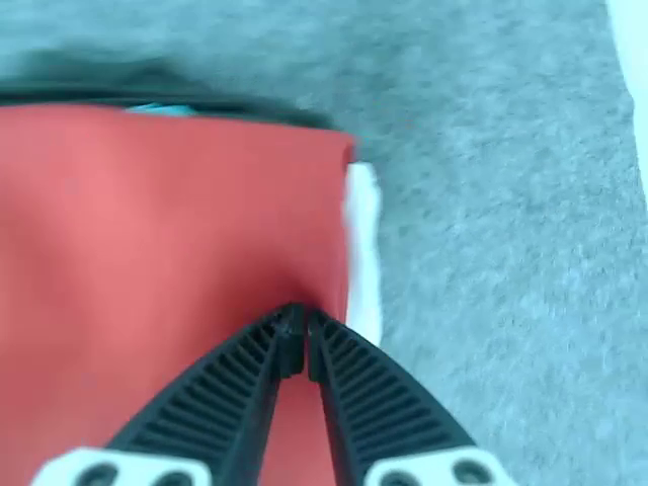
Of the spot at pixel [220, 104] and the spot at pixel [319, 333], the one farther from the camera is the spot at pixel [220, 104].
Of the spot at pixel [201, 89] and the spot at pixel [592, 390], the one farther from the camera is the spot at pixel [592, 390].
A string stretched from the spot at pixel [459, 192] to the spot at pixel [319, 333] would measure 15 cm.
